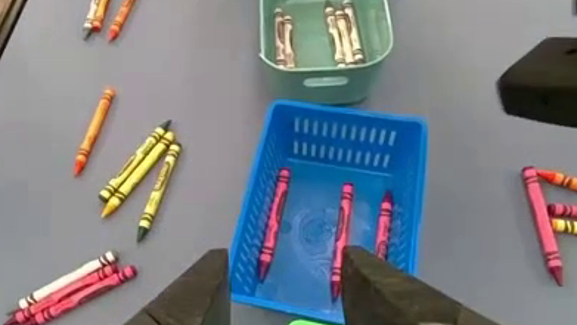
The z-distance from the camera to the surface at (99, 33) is 48 cm.
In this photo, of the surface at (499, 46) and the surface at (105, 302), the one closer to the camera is the surface at (105, 302).
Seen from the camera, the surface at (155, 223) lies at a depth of 37 cm.
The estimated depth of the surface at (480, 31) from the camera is 47 cm.
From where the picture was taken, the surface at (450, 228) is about 36 cm away.
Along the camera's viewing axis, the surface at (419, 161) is 33 cm out.
